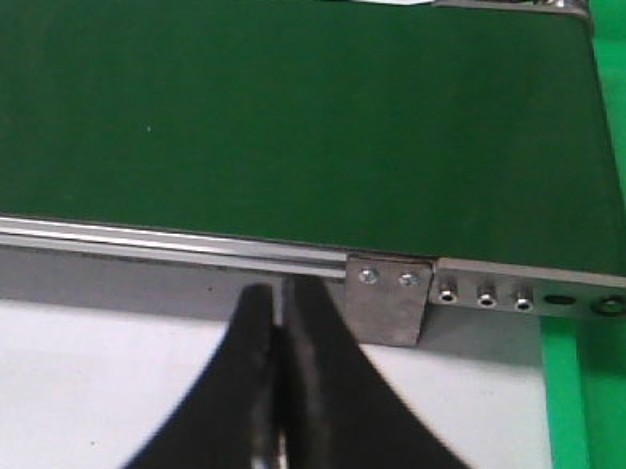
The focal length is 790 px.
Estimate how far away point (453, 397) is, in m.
0.34
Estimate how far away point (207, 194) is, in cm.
32.2
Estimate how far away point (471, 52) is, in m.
0.37
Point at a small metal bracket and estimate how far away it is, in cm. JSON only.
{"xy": [386, 288], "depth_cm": 31.4}
